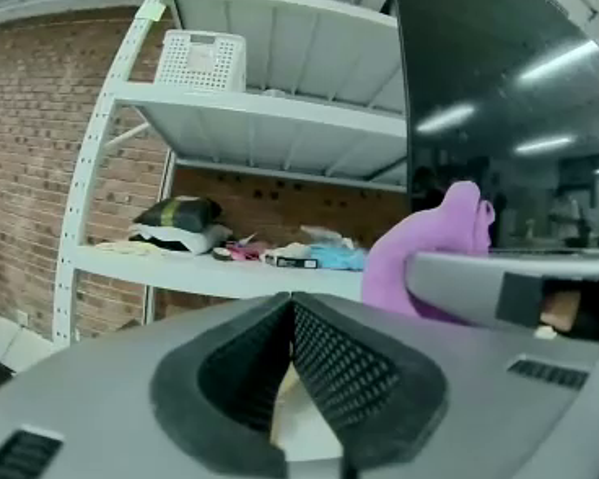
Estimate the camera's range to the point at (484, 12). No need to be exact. About 21 cm
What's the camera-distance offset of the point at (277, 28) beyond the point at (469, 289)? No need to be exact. About 57 cm
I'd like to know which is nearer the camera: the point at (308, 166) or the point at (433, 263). The point at (433, 263)
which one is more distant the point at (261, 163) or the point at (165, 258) The point at (261, 163)
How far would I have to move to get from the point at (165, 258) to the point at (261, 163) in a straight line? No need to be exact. About 69 cm
